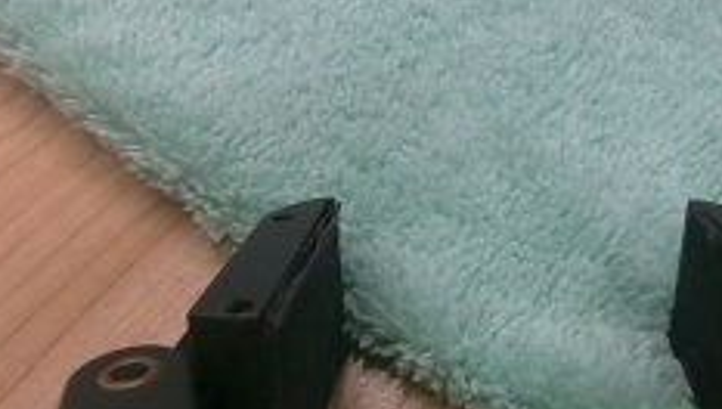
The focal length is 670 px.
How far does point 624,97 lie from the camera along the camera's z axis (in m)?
0.130

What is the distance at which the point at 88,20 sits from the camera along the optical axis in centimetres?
14.2

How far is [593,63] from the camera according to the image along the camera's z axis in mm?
134

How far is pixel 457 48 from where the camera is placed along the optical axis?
0.138 m

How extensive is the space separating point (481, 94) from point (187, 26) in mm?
59

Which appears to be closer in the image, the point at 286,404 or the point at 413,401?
the point at 286,404

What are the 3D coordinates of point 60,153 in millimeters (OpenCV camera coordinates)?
(-52, -9, 128)

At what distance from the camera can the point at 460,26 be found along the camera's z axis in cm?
14.1

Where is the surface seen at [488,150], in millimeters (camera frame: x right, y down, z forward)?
(24, -10, 124)

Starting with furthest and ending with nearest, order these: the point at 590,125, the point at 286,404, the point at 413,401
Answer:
the point at 590,125 > the point at 413,401 > the point at 286,404

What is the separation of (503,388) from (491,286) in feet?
0.058

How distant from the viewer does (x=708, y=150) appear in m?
0.122

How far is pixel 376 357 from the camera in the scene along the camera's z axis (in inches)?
4.11

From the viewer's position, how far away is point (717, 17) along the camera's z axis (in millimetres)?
141

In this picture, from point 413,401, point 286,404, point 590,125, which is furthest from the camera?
point 590,125

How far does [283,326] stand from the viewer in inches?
2.83

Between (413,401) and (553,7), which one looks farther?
(553,7)

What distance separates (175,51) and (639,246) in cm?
9.4

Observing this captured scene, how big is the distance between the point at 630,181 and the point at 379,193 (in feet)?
0.152

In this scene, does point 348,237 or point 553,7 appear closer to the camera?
point 348,237

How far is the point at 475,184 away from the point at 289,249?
47 mm

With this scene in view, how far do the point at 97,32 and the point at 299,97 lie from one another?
4.1 centimetres

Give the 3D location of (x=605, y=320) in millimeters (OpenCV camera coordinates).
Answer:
(40, 19, 105)
